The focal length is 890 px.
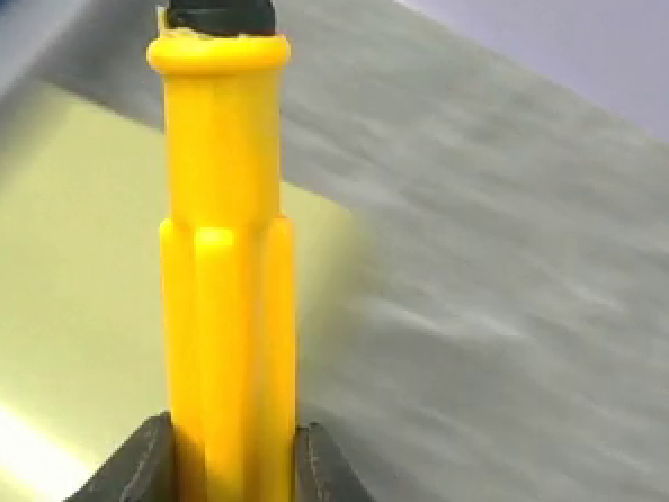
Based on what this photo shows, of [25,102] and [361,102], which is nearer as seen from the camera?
[25,102]

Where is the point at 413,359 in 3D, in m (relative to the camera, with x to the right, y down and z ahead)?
(0.046, 0.065, 0.531)

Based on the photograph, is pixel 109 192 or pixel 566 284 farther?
pixel 566 284

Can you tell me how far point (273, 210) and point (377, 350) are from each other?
0.411 meters

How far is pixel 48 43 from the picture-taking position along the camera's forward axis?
1.825 feet

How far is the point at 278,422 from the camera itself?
0.433 ft

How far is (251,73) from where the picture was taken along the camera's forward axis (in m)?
0.118

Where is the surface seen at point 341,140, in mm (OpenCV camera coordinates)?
(3, -73, 602)

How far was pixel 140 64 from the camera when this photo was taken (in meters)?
0.611

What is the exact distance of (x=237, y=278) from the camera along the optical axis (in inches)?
4.87

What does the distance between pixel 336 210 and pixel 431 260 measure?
23.8 cm

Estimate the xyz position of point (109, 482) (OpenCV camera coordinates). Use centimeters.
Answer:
(-2.8, 2.9, 10.8)

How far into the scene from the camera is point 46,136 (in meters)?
0.353

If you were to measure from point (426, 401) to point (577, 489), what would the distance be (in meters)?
0.098

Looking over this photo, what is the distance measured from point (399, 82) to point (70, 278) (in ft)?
1.206

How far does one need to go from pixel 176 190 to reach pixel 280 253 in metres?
0.017

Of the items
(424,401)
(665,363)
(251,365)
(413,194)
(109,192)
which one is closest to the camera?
(251,365)

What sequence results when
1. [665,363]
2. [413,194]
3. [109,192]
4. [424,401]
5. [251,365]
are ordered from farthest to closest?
1. [413,194]
2. [665,363]
3. [424,401]
4. [109,192]
5. [251,365]

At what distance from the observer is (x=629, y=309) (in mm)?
567

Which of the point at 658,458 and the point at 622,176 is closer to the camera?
the point at 658,458

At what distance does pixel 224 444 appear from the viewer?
130 millimetres

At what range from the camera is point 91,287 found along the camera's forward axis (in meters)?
0.316
